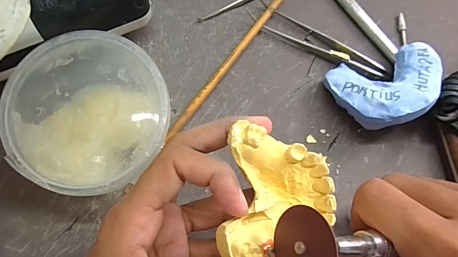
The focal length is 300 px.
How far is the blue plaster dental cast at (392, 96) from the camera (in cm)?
20.9
